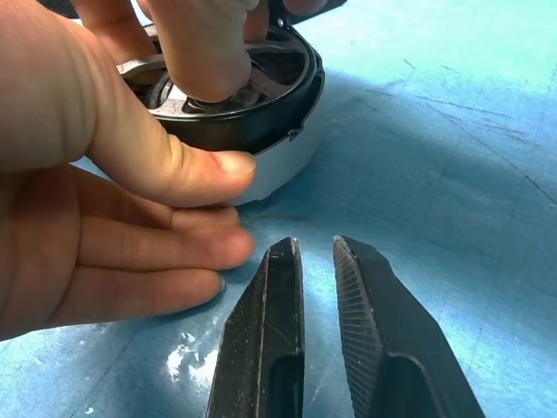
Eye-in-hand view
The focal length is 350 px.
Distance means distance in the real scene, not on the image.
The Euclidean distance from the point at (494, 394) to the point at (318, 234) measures 0.077 m.
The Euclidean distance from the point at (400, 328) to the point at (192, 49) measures 0.083 m.
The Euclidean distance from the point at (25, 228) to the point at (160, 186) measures 0.032 m.
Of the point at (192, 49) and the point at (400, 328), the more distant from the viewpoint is the point at (192, 49).
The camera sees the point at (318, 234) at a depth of 0.140 m.
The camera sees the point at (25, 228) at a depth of 0.077 m.
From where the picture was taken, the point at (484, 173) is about 0.154 m away.
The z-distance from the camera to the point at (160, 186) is 0.094 m.
